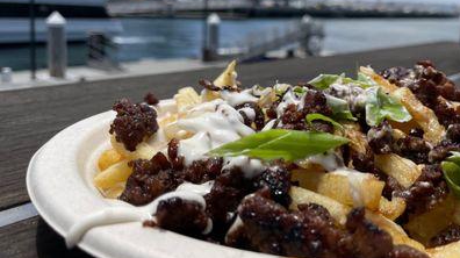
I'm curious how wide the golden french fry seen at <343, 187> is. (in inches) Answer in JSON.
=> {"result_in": 0.3}
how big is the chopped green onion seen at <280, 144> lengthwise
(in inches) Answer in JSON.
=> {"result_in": 1.7}
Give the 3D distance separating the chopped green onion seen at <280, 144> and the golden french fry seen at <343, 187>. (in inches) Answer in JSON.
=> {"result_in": 0.9}
